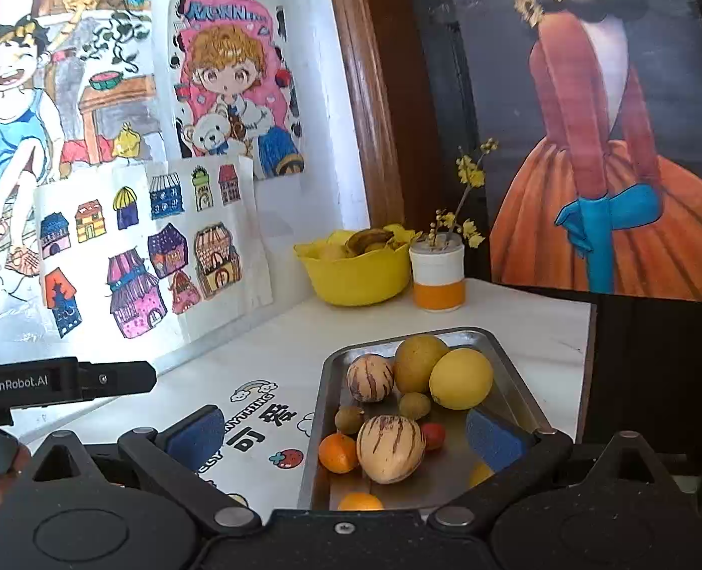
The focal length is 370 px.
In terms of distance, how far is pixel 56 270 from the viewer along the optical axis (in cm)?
33.2

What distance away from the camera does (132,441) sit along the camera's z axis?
7.1cm

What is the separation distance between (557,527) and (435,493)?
218 millimetres

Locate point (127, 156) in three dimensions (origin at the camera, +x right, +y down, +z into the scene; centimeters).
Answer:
(-27.8, -16.9, 39.3)

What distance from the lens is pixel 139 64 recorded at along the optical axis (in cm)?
38.1

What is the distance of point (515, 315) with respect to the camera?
486mm

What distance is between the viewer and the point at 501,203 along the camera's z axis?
0.76 meters

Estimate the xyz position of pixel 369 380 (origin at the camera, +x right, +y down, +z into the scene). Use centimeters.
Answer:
(1.7, 8.9, 34.2)

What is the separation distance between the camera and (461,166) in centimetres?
39.6

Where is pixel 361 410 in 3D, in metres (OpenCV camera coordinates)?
(0.010, 0.110, 0.319)

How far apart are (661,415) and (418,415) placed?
837mm

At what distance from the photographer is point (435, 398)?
1.029ft

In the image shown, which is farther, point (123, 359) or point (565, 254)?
point (565, 254)

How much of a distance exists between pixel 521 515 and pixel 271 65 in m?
0.68

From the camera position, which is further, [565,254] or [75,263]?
[565,254]

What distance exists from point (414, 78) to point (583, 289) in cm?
57.7

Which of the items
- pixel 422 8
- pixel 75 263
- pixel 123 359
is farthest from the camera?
pixel 422 8

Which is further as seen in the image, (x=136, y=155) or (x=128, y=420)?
(x=136, y=155)

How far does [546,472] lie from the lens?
6.2cm

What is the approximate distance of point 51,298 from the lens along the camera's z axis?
0.33m

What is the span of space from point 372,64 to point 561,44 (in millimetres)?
398

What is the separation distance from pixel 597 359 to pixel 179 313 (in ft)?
2.85

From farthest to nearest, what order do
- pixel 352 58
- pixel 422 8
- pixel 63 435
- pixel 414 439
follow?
pixel 422 8, pixel 352 58, pixel 414 439, pixel 63 435
